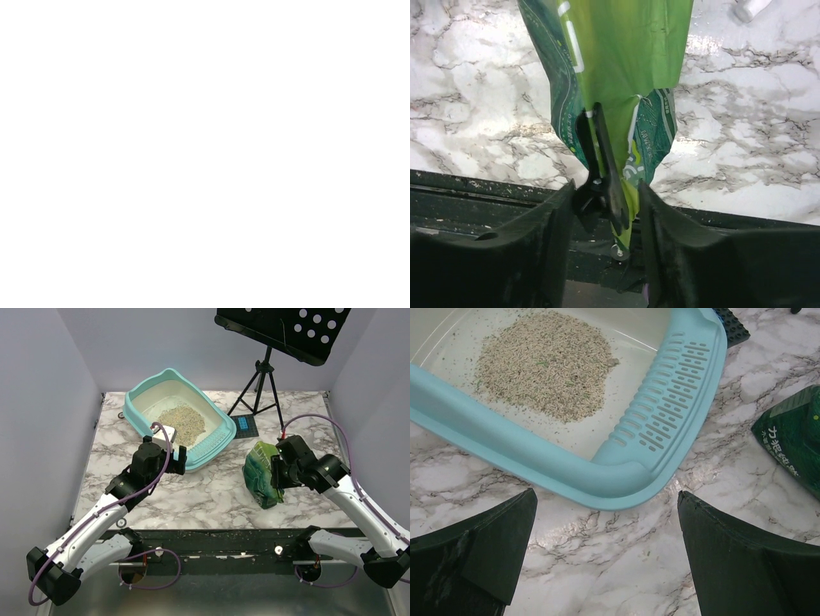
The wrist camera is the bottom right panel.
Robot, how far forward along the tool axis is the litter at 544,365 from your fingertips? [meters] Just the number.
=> 0.300
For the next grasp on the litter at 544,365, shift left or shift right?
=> left
